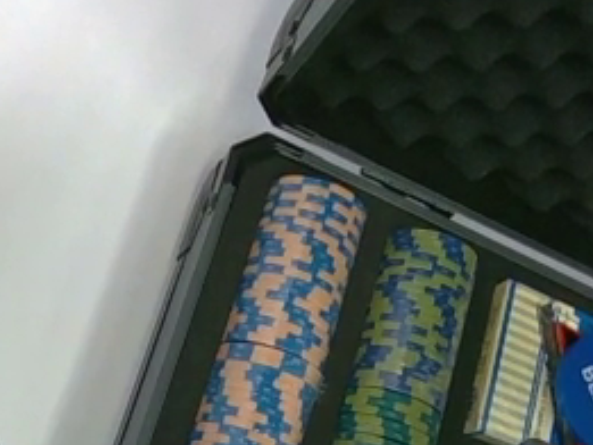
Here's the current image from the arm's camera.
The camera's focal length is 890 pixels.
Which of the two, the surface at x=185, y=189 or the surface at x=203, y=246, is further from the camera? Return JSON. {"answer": "surface at x=185, y=189"}
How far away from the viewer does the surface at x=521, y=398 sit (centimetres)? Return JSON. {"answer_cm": 34.7}
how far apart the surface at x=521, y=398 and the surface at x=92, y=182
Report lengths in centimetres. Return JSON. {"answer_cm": 19.3}
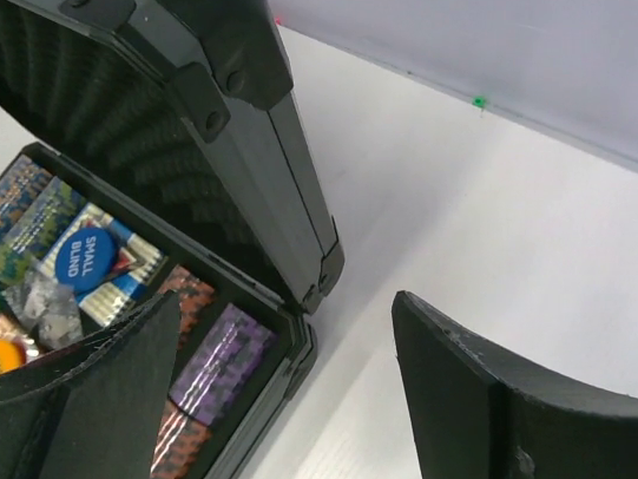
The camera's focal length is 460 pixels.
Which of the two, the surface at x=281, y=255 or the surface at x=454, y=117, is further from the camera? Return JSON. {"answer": "surface at x=454, y=117"}
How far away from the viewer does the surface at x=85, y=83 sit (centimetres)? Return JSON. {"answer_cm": 25.5}
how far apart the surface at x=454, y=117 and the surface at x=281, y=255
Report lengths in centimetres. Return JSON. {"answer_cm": 23.3}
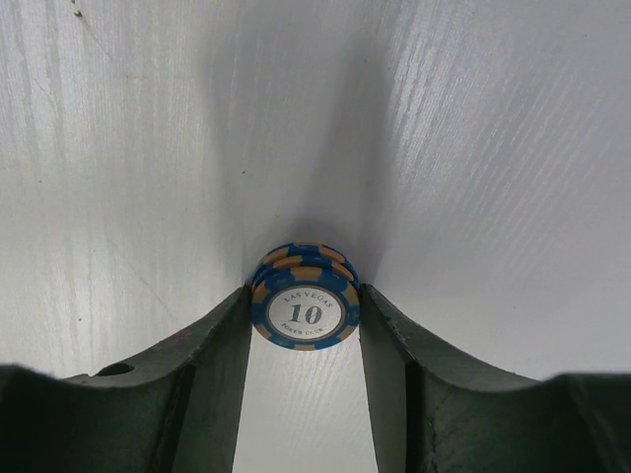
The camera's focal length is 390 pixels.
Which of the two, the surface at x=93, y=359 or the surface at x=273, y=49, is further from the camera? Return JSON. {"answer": "surface at x=93, y=359"}
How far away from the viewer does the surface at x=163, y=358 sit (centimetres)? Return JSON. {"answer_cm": 7.9}
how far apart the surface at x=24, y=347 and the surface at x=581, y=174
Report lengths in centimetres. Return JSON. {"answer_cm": 22.7}
